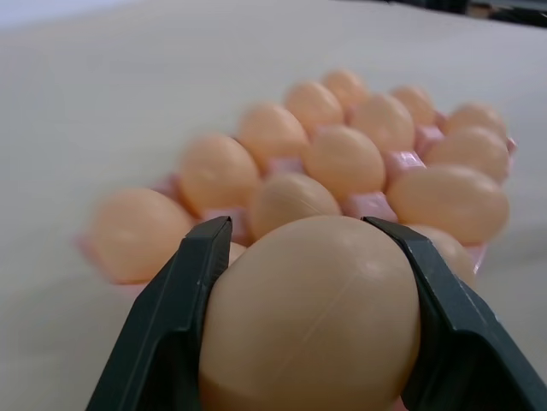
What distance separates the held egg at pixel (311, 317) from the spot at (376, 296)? 1.3 centimetres
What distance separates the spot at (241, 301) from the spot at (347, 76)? 20.5 centimetres
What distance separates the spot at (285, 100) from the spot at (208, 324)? 16.7 centimetres
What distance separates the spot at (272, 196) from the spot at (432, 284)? 8.3 centimetres
